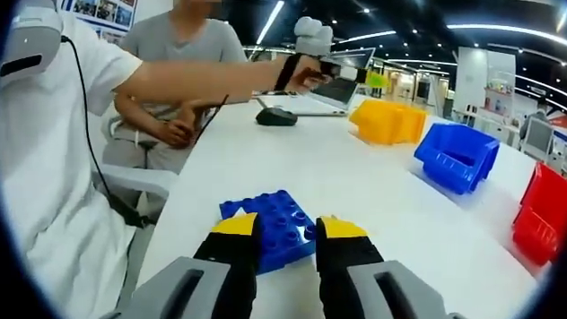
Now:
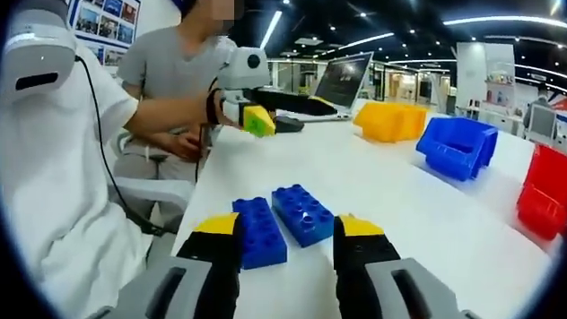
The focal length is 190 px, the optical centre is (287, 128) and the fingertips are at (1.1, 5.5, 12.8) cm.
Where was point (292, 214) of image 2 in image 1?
[273, 226]
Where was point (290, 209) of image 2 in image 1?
[272, 220]
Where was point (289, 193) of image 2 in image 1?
[273, 200]
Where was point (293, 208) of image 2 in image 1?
[276, 220]
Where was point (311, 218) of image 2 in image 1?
[295, 233]
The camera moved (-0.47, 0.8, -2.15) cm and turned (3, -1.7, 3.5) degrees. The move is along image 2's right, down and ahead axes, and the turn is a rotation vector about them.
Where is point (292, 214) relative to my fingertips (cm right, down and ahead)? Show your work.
In image 1: (273, 226)
Lens distortion: too large to triangulate
Depth by eye ≈ 14.4 cm
Right of the camera ≈ 0.4 cm
Down from the camera ≈ 7.1 cm
Offset = (right, down, depth) - fingertips = (0.4, 7.1, 14.4) - (1.1, 5.5, 12.8) = (-0.7, 1.6, 1.6) cm
Between the fingers? no
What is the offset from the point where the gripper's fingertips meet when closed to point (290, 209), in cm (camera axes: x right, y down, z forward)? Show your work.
In image 1: (272, 220)
Lens distortion: too large to triangulate
Depth by eye ≈ 14.9 cm
Right of the camera ≈ 0.2 cm
Down from the camera ≈ 6.8 cm
Offset = (right, down, depth) - fingertips = (0.2, 6.8, 14.9) - (1.1, 5.5, 12.8) = (-0.9, 1.3, 2.1) cm
Between the fingers? no
